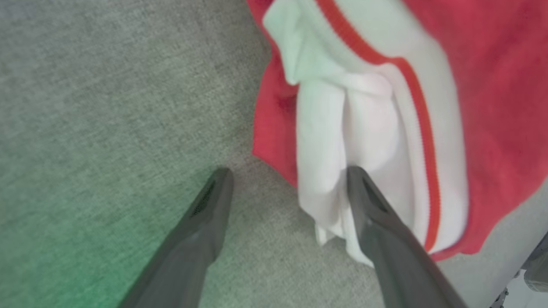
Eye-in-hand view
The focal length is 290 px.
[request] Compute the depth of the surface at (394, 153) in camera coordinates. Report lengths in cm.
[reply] Approximately 9.7 cm.
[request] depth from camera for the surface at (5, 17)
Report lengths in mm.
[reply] I'd estimate 73 mm.
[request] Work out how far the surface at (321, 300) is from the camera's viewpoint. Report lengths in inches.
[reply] Looks like 4.8 in.
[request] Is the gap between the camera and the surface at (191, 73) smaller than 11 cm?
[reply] Yes.
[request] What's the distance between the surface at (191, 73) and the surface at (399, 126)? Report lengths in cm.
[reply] The distance is about 7.1 cm.
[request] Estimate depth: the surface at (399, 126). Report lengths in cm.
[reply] Somewhere near 9.4 cm.
